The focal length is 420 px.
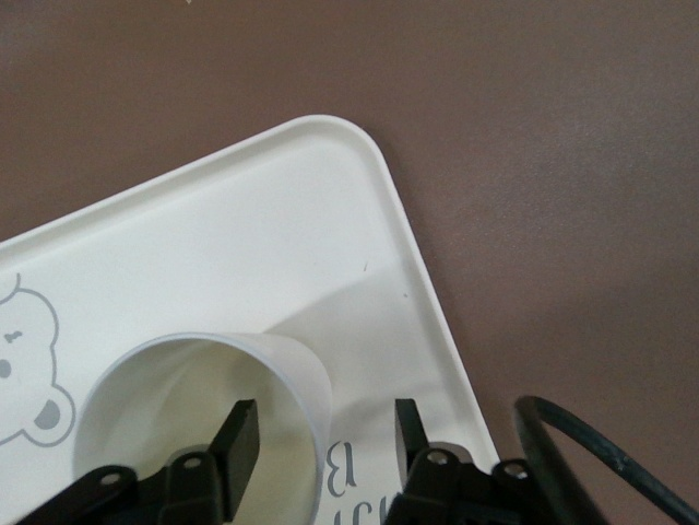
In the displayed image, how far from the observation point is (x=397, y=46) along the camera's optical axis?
20.8 centimetres

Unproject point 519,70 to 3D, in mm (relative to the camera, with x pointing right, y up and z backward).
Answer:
(80, 93, -201)

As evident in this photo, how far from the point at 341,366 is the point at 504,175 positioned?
4.69 inches

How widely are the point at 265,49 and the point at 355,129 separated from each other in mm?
68

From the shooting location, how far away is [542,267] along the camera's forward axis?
19.7cm

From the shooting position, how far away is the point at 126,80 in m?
0.221

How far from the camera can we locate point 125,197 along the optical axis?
8.15 inches

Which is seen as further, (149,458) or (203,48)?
(203,48)

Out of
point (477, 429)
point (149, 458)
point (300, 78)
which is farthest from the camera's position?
point (300, 78)

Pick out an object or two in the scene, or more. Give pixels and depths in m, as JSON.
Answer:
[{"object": "cup", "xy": [164, 394], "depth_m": 0.166}]

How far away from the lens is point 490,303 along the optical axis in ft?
0.651

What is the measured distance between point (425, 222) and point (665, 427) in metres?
0.142

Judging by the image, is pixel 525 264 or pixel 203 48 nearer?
pixel 525 264

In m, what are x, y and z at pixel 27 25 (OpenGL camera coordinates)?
(-0.175, 0.129, -0.227)

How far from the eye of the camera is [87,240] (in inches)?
8.50

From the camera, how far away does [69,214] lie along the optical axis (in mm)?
209

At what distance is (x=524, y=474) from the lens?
103 millimetres

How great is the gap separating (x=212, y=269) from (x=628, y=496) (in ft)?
0.719
